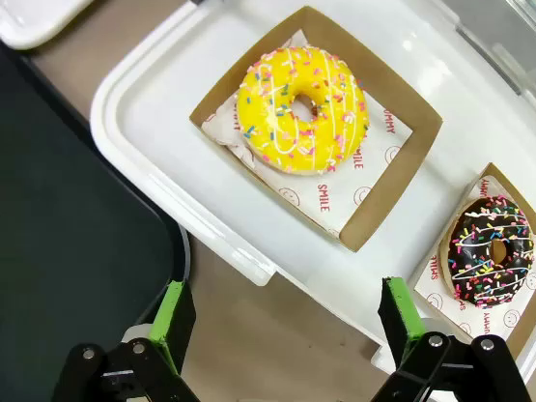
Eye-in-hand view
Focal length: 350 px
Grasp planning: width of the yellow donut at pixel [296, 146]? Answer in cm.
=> ~8.7 centimetres.
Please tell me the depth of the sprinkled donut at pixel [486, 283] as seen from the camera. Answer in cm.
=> ~23.7 centimetres.
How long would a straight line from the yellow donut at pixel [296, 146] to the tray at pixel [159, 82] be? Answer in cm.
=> ~11.5 centimetres.
